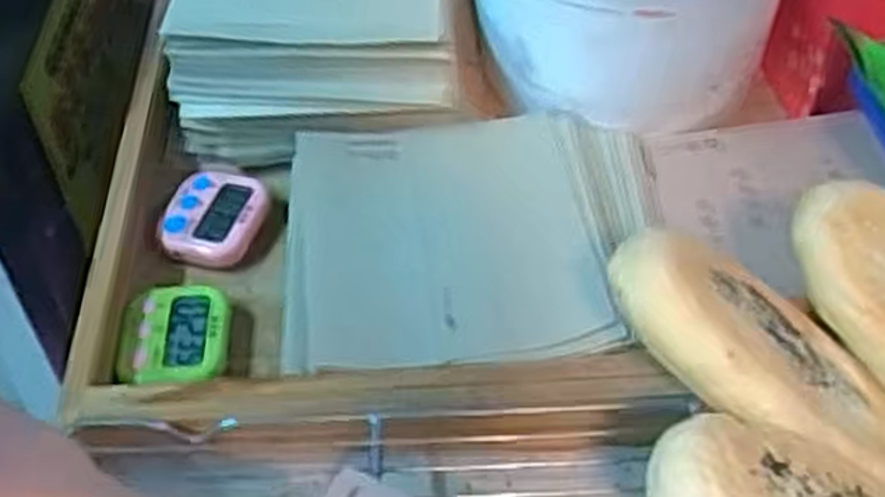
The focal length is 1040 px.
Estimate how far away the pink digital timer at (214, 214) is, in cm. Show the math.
Edge pixels: (159, 220), (266, 220)
Actual span ≈ 6.5 cm
Span in the image = 266 - 159 = 107 px
Distance from the camera = focal length · actual span / span in the image = 1040 · 6.5 / 107 = 63.2 cm
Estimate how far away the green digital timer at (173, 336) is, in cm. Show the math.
Edge pixels: (120, 335), (230, 335)
Actual span ≈ 6.0 cm
Span in the image = 230 - 120 = 110 px
Distance from the camera = focal length · actual span / span in the image = 1040 · 6.0 / 110 = 56.7 cm
